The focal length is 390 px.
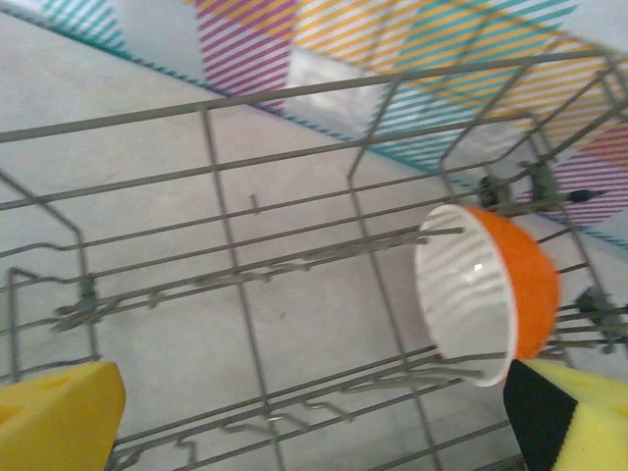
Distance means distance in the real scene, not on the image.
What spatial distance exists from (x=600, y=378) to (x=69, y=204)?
37.9 centimetres

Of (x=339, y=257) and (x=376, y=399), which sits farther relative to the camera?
(x=339, y=257)

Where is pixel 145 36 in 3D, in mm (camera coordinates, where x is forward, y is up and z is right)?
(377, 197, -161)

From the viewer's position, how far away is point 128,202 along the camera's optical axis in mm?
344

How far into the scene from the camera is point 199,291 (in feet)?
1.072

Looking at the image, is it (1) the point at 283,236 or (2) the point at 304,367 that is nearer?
(2) the point at 304,367

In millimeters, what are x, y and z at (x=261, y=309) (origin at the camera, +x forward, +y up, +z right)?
(330, -62, -41)

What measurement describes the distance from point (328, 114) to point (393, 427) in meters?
0.294

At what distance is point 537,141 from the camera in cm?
32.6

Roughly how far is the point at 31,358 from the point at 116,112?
0.755 ft

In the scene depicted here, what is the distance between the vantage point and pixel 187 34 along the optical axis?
1.170ft

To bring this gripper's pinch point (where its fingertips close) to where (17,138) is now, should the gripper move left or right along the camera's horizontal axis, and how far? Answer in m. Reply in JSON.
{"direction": "left", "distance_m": 0.140}

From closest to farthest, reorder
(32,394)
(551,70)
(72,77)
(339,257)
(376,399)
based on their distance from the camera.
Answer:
(32,394) < (551,70) < (376,399) < (339,257) < (72,77)

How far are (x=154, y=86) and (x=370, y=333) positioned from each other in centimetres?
31.9

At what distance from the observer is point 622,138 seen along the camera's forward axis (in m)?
0.302

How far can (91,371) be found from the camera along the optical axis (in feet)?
0.271

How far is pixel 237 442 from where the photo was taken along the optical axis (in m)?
0.295

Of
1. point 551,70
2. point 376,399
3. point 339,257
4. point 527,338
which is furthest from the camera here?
point 339,257

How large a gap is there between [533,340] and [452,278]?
96mm

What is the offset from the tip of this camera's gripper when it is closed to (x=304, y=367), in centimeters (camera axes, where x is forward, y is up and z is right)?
(22.6, -7.3, -0.5)

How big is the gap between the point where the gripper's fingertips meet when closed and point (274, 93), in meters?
0.162

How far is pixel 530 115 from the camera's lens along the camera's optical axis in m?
0.310

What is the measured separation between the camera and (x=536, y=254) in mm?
224

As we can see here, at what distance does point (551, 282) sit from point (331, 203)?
0.197 meters

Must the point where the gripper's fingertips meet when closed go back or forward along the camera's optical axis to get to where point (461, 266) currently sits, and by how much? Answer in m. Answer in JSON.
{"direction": "forward", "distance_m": 0.198}

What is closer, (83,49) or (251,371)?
(251,371)

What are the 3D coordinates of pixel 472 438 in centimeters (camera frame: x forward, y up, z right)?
(29.6, -15.6, 12.6)
